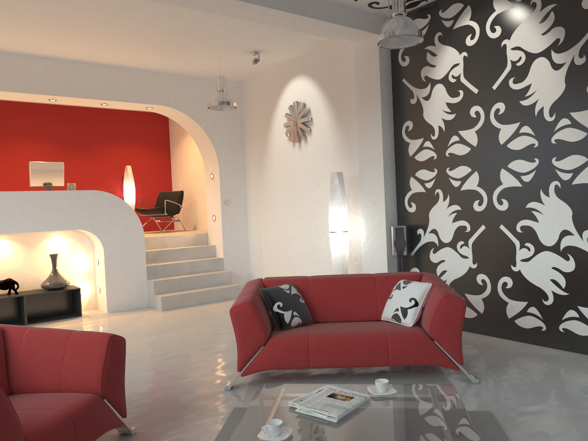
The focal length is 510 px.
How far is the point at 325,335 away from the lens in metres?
3.88

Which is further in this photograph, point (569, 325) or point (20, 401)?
point (569, 325)

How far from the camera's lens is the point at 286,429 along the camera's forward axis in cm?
246

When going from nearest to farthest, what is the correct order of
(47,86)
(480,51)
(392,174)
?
(480,51) → (392,174) → (47,86)

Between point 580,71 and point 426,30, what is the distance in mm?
1759

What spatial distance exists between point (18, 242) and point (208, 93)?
3553 mm

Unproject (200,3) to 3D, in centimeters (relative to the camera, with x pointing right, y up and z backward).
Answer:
(-87, 201, -472)

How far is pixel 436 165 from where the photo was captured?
5.50 metres

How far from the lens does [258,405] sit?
9.24 feet

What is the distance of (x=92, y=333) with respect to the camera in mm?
3015

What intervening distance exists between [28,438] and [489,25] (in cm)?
497

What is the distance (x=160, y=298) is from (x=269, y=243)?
1.92 meters

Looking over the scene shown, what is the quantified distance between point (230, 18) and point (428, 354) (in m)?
4.10

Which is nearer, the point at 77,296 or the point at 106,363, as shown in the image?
the point at 106,363

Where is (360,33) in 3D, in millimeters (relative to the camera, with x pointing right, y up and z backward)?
(746, 2108, -5727)

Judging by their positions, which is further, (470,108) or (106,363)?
(470,108)

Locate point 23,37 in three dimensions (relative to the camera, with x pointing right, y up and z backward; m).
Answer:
(-3.15, 2.14, -5.94)

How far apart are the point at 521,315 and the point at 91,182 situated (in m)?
8.15

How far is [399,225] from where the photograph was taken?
576 cm

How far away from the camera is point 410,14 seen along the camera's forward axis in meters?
5.67

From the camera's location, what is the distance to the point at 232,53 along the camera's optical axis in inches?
272

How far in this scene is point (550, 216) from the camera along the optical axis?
4553mm

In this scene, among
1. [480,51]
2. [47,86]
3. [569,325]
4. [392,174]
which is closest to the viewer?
[569,325]
